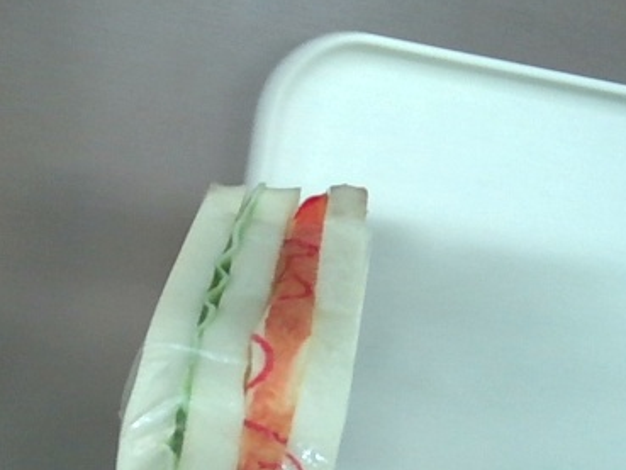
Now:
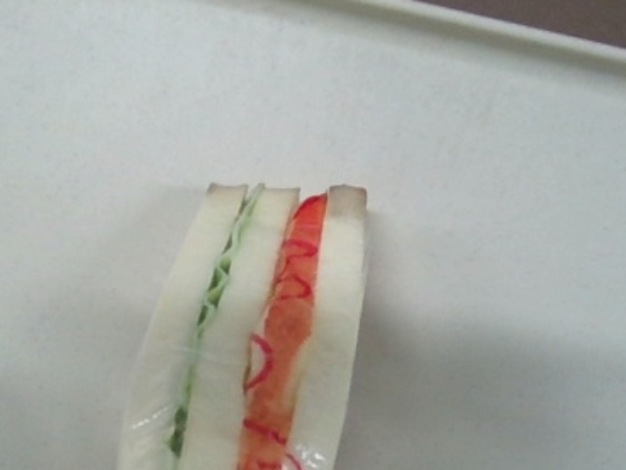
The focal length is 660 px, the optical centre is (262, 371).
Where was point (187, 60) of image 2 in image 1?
[618, 160]
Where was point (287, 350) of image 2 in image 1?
moved
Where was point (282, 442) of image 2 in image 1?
moved
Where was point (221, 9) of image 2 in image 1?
out of view
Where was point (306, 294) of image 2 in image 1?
moved
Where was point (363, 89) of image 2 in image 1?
out of view
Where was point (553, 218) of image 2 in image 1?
out of view
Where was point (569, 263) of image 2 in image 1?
out of view
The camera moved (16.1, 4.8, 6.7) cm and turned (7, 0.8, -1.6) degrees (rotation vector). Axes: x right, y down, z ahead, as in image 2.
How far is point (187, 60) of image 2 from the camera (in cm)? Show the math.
In image 1: (618, 160)
Lens distortion: small
Corrected for the turn = (618, 160) rotated by (-7, -0.8, 1.6) degrees = (600, 257)
Disparity in x = 600 - 187 = 413 px
Pixels from centre = 600 - 262 = 338 px
Depth = (focal length × move right - pixels from centre × move ahead) / disparity = (660 × 16.1 - 338 × 6.7) / 413 = (10626 - 2264.6) / 413 = 8361.4 / 413 = 20.2 cm
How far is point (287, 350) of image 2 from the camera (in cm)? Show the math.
In image 1: it moved, so can't triangulate
Depth by eye ≈ 13.4 cm
